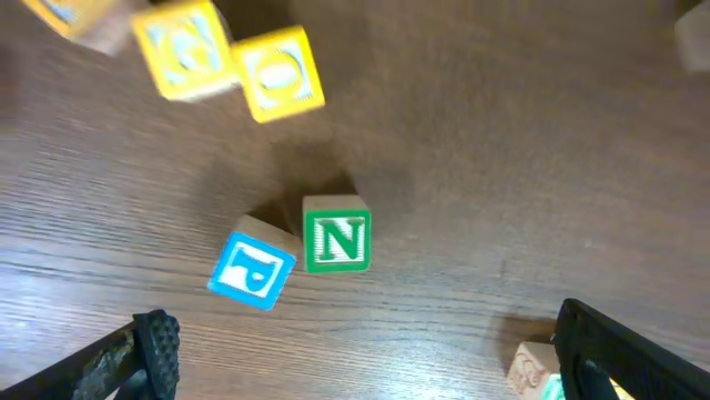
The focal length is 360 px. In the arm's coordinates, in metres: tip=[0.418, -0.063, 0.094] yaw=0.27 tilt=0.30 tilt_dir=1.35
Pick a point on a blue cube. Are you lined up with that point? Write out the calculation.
Blue cube: at (252, 272)
Where the gripper would land: (330, 244)
Gap right in the picture ≈ -0.035 m
Gap up in the picture ≈ -0.012 m
Picture right, in the arm's axes = (cos(yaw), sin(yaw)) = (cos(0.27), sin(0.27)) = (0.964, 0.267)
Picture up, in the arm's axes = (-sin(yaw), cos(yaw)) = (-0.267, 0.964)
Move = gap right * picture right + gap up * picture up = -0.035 * (0.964, 0.267) + (-0.012) * (-0.267, 0.964) = (-0.031, -0.021) m
New position = tip + move = (0.418, -0.063) + (-0.031, -0.021) = (0.387, -0.084) m
Distance to move = sqrt((-0.031)^2 + (-0.021)^2) = 0.037 m
Lined up (within 0.02 m)? 0.037 >= 0.02, so no
